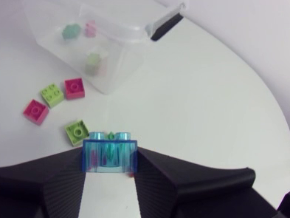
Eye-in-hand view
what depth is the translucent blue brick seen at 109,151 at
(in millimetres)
90 millimetres
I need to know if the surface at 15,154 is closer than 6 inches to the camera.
no
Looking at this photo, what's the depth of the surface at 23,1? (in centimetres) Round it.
19 centimetres
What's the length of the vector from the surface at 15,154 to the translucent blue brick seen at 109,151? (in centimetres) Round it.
22 centimetres
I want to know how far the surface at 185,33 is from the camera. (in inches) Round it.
19 inches
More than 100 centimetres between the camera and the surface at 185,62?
no
